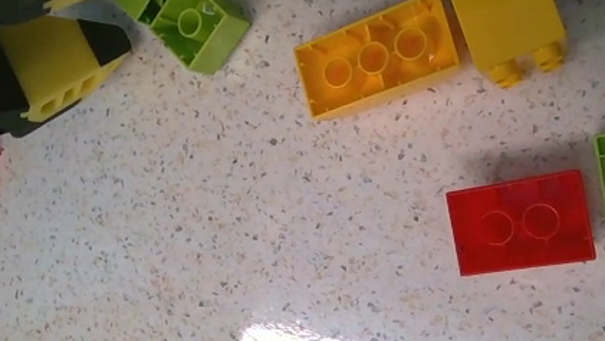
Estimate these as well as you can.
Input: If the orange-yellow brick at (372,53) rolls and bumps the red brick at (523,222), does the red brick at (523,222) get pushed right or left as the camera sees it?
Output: right
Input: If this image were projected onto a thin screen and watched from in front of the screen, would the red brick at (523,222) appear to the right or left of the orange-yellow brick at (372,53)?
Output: right
